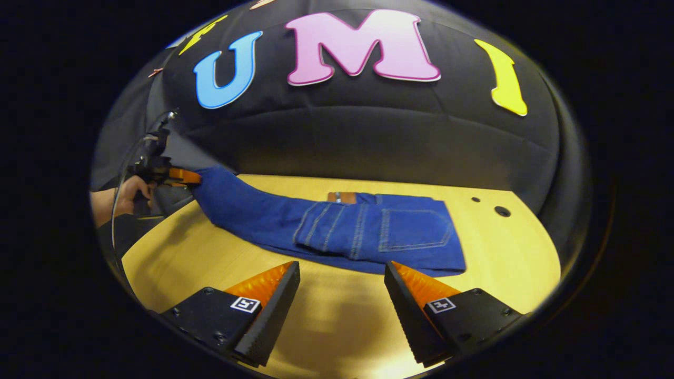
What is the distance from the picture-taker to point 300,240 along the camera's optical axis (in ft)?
0.870

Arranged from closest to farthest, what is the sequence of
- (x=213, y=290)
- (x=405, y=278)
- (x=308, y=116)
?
(x=213, y=290), (x=405, y=278), (x=308, y=116)

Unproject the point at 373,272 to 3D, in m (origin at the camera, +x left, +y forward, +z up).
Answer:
(-0.051, 0.218, -0.131)

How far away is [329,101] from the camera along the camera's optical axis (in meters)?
0.347

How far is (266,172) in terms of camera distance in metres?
0.616

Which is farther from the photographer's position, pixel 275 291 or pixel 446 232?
pixel 446 232

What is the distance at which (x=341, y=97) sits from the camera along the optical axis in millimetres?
334

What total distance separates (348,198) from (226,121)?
1.636 feet

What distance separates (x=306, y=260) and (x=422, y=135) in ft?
1.299

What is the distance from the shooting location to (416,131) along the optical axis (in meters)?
0.352

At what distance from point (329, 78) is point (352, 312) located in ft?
1.606

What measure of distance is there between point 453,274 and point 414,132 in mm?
350

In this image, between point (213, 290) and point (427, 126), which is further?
point (427, 126)

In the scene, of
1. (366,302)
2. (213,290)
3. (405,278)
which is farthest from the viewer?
(366,302)

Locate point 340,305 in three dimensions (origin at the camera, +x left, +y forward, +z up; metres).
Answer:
(-0.003, 0.176, -0.164)

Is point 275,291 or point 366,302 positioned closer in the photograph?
point 275,291

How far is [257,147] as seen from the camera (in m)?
0.510

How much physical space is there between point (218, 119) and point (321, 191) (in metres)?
0.471

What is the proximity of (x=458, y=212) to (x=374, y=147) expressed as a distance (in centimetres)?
28.1

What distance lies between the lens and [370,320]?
5.84 inches

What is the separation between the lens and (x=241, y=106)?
15.14 inches

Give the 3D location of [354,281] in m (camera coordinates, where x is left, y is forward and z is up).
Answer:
(-0.024, 0.211, -0.141)

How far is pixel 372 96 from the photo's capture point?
0.316 m
